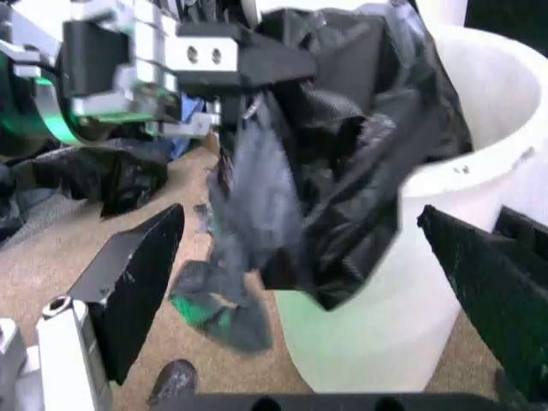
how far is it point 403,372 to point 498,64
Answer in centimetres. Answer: approx. 22.3 centimetres
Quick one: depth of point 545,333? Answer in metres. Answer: approx. 0.069 metres
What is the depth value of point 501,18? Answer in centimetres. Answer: approx. 33.2 centimetres
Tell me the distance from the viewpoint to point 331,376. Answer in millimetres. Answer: approx. 288 millimetres
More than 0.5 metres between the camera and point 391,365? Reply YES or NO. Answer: NO
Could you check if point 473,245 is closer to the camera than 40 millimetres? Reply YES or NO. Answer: NO
